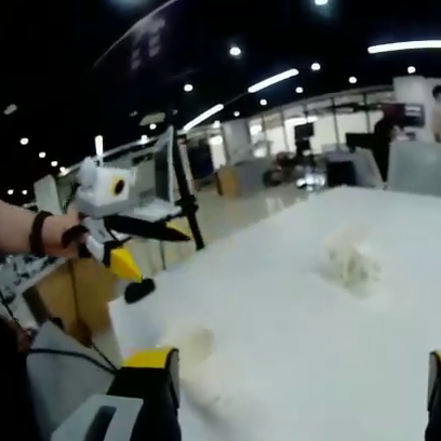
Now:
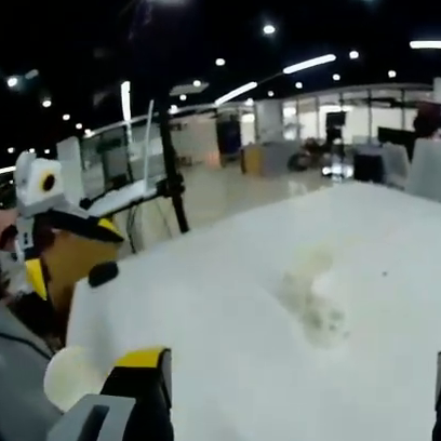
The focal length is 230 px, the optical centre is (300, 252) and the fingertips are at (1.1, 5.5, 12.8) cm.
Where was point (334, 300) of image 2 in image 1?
[374, 257]
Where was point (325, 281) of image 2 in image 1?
[364, 247]
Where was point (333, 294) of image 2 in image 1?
[372, 254]
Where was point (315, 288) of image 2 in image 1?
[359, 250]
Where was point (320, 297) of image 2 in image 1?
[364, 256]
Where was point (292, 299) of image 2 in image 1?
[334, 271]
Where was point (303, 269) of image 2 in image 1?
[343, 242]
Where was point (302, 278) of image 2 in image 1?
[344, 249]
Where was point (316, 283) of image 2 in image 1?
[358, 248]
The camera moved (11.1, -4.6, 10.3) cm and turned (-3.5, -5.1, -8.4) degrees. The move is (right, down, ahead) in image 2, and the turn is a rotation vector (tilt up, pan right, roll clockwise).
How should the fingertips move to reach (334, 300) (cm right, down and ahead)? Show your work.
Same point in image 1: (374, 257)
Lens distortion: small
With the camera's turn undone = (374, 257) rotated by (3.5, 5.1, 8.4) degrees = (397, 256)
Parallax in x = 397 - 334 = 63 px
Pixels from centre = 397 - 300 = 97 px
Depth = (focal length * move right - pixels from centre * move ahead) / parallax = (230 * 11.1 - 97 * 10.3) / 63 = (2553 - 999.1) / 63 = 1553.9 / 63 = 24.7 cm
Right of the camera ≈ 3.7 cm
Down from the camera ≈ 5.3 cm
From the fingertips = (right, down, depth) - fingertips = (3.7, 5.3, 24.7) - (1.1, 5.5, 12.8) = (2.6, -0.2, 11.9) cm
Between the fingers? no
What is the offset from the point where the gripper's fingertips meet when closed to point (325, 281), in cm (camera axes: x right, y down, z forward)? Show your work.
Same point in image 1: (364, 247)
Lens distortion: small
With the camera's turn undone = (364, 247) rotated by (3.5, 5.1, 8.4) degrees = (388, 244)
Parallax in x = 388 - 325 = 63 px
Pixels from centre = 388 - 300 = 88 px
Depth = (focal length * move right - pixels from centre * move ahead) / parallax = (230 * 11.1 - 88 * 10.3) / 63 = (2553 - 906.4) / 63 = 1646.6 / 63 = 26.1 cm
Right of the camera = (x - centre x) * depth / focal length = (325 - 300) * 26.1 / 230 = 2.8 cm
Down from the camera = (y - centre y) * depth / focal length = (281 - 252) * 26.1 / 230 = 3.3 cm
From the fingertips = (right, down, depth) - fingertips = (2.8, 3.3, 26.1) - (1.1, 5.5, 12.8) = (1.7, -2.2, 13.3) cm
Between the fingers? no
